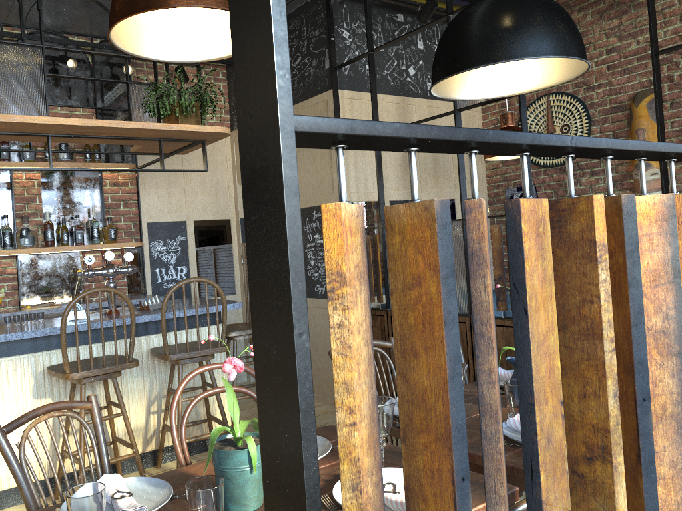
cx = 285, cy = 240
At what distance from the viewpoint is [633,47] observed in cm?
439

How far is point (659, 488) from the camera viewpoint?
25.3 inches

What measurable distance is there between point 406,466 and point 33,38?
5.10 meters

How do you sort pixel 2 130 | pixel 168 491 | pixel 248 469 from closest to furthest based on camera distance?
pixel 248 469, pixel 168 491, pixel 2 130

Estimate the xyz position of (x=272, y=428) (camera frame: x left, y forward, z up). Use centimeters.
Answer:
(1, 38, -12)

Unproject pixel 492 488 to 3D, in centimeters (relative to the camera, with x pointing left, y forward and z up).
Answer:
(-16, 46, -20)

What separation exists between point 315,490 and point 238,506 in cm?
113

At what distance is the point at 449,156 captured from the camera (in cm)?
527

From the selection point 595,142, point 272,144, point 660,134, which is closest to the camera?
point 272,144

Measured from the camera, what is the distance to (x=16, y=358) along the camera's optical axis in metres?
3.31

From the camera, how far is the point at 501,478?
46 cm

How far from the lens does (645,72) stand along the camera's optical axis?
4.32m

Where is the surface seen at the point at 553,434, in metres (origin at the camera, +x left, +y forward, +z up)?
(-0.24, 0.53, -0.17)

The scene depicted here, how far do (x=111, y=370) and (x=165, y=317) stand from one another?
1.42 ft

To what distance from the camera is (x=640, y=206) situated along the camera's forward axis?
644 millimetres

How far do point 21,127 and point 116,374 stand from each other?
1524 mm

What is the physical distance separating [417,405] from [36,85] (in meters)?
3.70

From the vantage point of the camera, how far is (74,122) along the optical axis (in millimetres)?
3424

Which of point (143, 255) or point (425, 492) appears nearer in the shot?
point (425, 492)

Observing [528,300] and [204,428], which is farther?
[204,428]

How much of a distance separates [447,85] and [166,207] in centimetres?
373

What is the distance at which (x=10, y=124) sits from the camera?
3299 millimetres

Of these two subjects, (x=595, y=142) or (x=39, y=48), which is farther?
(x=39, y=48)
